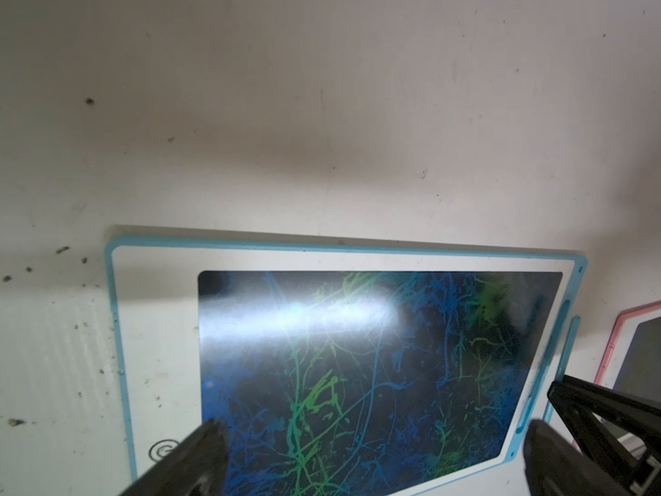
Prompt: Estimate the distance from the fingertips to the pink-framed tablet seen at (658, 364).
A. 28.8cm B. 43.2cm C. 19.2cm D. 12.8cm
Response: B. 43.2cm

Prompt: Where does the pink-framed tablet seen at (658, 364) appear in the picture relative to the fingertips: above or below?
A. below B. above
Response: B. above

